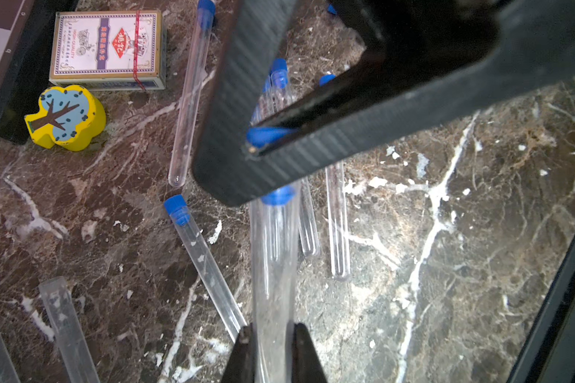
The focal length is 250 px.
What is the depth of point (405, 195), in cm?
21.4
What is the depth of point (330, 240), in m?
0.204
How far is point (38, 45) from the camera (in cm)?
20.6
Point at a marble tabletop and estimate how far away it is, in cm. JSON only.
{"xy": [458, 287], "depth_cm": 20.3}
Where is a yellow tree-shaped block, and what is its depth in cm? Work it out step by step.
Position in the image: (66, 117)
Edge pixels: (39, 145), (90, 93)
Size in the image = sqrt((90 - 39)^2 + (145 - 93)^2) = 73 px
Physical size: about 5.7 cm
Depth = focal length * physical size / size in the image = 250 * 5.7 / 73 = 19.5 cm
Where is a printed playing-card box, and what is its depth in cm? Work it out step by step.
Position in the image: (106, 48)
Edge pixels: (52, 51), (165, 49)
Size in the image = sqrt((165 - 52)^2 + (51 - 49)^2) = 113 px
Physical size: about 9.2 cm
Depth = focal length * physical size / size in the image = 250 * 9.2 / 113 = 20.4 cm
